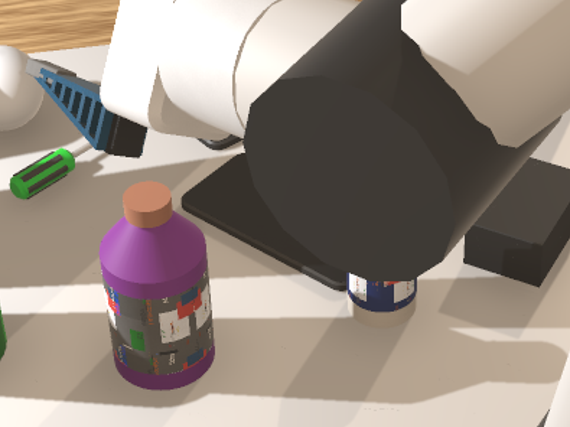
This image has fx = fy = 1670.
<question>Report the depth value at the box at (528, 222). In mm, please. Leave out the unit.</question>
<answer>1158</answer>
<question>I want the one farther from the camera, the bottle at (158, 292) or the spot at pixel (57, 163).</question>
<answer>spot at pixel (57, 163)</answer>
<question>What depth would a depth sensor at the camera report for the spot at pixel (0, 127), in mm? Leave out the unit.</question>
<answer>1299</answer>
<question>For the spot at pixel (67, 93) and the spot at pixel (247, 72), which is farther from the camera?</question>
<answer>spot at pixel (67, 93)</answer>
